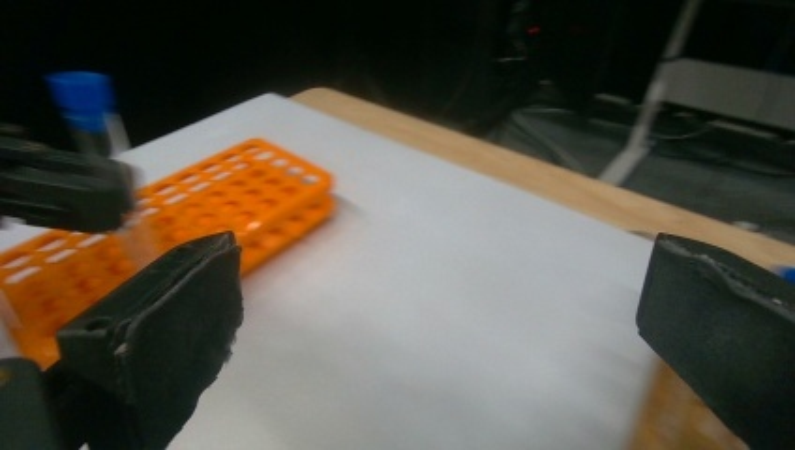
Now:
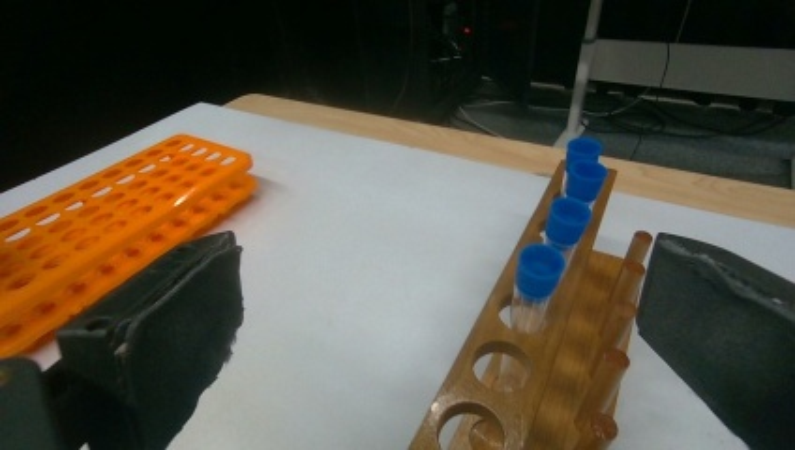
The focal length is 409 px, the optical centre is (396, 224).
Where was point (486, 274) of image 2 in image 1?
[592, 361]
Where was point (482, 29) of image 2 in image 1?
[551, 31]
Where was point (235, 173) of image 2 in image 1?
[318, 194]
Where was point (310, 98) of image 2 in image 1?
[365, 84]
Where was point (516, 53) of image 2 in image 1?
[586, 62]
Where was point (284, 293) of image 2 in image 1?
[363, 346]
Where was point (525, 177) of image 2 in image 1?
[630, 238]
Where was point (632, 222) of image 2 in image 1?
hidden
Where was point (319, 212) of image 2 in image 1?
[399, 248]
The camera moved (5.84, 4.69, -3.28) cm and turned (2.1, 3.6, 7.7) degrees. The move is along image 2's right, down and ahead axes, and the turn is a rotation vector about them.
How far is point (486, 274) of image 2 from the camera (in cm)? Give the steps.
Same point in image 1: (592, 361)
Lens distortion: small
Without the rotation = (592, 361) rotated by (-2.1, -3.6, -7.7) degrees = (580, 348)
Parallax in x = 580 - 486 = 94 px
Pixels from centre = 580 - 396 = 184 px
Depth = (focal length * move right - pixels from centre * move ahead) / parallax = (409 * 5.84 - 184 * (-3.28)) / 94 = (2388.56 - (-603.52)) / 94 = 2992.08 / 94 = 31.8 cm
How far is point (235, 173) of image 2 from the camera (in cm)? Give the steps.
Same point in image 1: (318, 194)
Lens distortion: small
Without the rotation = (318, 194) rotated by (-2.1, -3.6, -7.7) degrees = (289, 221)
Parallax in x = 289 - 235 = 54 px
Pixels from centre = 289 - 396 = -107 px
Depth = (focal length * move right - pixels from centre * move ahead) / parallax = (409 * 5.84 - (-107) * (-3.28)) / 54 = (2388.56 - 350.96) / 54 = 2037.6 / 54 = 37.7 cm
